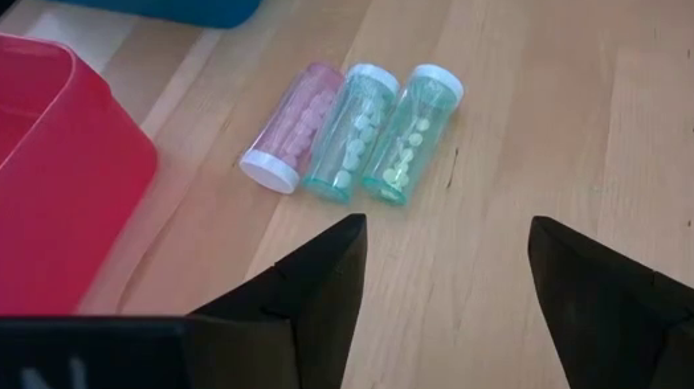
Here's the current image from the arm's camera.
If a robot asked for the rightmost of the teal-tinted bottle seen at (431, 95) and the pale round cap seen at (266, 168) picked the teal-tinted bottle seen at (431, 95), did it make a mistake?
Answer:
no
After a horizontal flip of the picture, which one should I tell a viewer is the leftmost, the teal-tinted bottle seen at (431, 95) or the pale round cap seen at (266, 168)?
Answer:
the teal-tinted bottle
